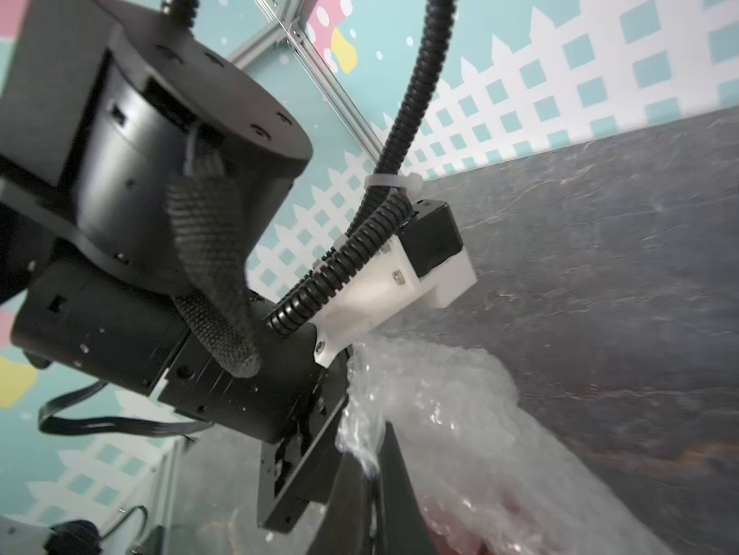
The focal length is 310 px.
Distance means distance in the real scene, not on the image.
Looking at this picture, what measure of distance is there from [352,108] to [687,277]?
2.301ft

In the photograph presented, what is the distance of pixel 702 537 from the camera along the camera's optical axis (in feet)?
0.469

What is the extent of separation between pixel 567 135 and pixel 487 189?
0.127m

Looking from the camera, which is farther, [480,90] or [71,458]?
[71,458]

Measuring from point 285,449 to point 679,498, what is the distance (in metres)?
0.198

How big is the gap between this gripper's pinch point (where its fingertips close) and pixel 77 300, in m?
0.123

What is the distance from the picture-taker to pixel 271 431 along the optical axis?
0.157 metres

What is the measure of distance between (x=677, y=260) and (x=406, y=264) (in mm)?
224

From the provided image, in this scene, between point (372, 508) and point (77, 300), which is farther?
point (77, 300)

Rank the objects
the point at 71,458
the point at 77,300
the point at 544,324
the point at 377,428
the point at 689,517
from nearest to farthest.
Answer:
the point at 377,428 → the point at 77,300 → the point at 689,517 → the point at 544,324 → the point at 71,458

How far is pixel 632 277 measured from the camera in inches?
9.55

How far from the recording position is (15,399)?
59.3cm

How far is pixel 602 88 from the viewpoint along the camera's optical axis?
374 millimetres

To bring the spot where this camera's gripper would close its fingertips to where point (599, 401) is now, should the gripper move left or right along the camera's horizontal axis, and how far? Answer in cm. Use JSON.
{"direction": "right", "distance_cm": 15.1}

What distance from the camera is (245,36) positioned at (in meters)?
0.656

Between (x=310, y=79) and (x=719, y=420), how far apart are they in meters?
0.818

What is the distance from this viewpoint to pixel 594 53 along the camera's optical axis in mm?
355

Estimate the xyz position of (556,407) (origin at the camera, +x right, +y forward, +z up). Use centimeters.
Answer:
(13.4, 22.1, -8.6)

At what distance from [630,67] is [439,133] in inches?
12.33

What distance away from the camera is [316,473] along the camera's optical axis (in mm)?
136

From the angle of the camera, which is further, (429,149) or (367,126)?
(367,126)

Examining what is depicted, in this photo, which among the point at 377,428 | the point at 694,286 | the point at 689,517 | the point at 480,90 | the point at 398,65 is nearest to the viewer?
the point at 377,428

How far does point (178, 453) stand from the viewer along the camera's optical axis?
665 millimetres

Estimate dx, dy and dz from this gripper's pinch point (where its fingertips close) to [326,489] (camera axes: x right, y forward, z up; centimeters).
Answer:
(-2.1, 4.3, -3.8)

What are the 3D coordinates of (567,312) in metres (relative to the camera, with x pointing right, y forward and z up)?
(0.170, 0.263, -0.028)

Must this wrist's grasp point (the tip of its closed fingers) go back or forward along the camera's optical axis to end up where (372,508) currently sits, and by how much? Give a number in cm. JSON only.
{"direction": "back", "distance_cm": 2.3}

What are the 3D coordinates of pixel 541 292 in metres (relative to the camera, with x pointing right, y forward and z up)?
(0.165, 0.295, -0.013)
